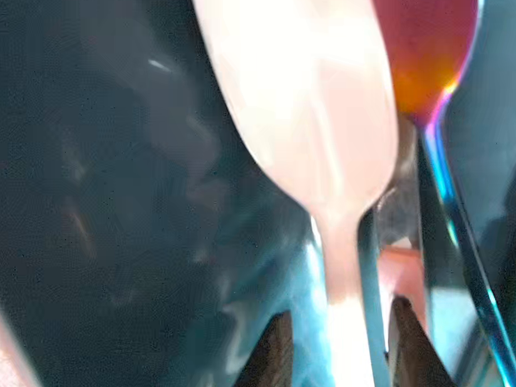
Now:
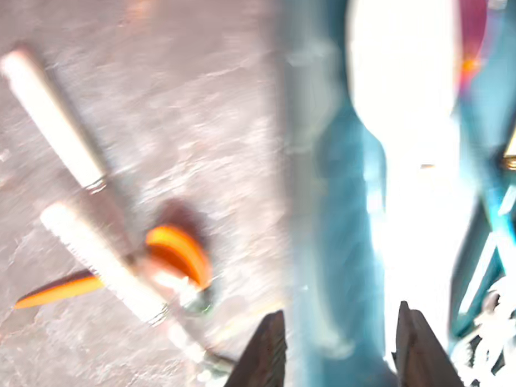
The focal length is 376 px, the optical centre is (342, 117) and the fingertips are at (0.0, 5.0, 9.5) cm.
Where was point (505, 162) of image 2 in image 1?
out of view
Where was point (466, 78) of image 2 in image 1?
[427, 113]
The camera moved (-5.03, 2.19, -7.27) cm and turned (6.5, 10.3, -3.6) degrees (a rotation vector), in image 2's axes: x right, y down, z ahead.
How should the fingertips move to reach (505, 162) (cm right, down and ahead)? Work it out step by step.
In image 1: out of view, so can't triangulate
Depth ≈ 15.7 cm
Right of the camera ≈ 6.8 cm
Down from the camera ≈ 1.7 cm
From the fingertips = (right, down, depth) - fingertips = (6.8, 1.7, 15.7) - (0.0, 5.0, 9.5) = (6.8, -3.3, 6.2) cm
Between the fingers? no
